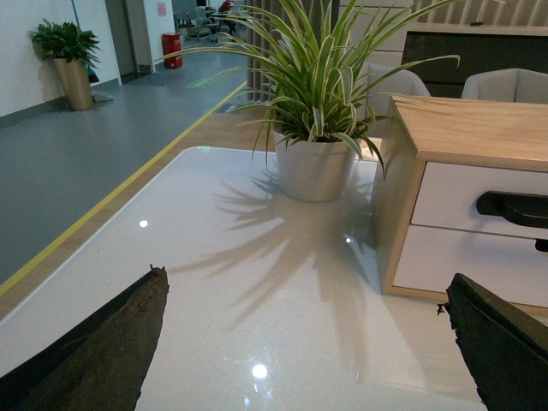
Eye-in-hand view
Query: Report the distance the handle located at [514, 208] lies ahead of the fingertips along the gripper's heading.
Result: 22.7 centimetres
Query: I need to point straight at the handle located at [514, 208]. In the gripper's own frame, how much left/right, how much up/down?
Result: 24.1 centimetres to the right and 10.4 centimetres down
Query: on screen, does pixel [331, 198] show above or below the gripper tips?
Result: above
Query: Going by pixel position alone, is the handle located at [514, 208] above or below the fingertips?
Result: above
